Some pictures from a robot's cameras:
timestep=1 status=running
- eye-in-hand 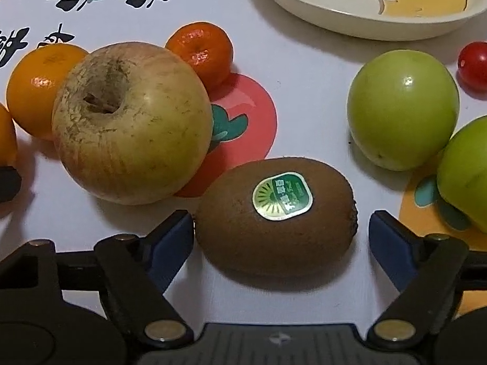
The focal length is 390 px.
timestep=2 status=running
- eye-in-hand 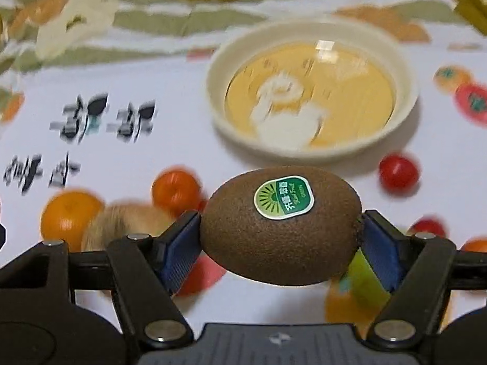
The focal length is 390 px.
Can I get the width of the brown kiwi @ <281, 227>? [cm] approximately 5.3cm
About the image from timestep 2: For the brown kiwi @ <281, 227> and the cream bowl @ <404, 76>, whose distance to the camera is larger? the cream bowl
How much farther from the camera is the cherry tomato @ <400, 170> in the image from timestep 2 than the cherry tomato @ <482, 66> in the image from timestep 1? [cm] 7.5cm
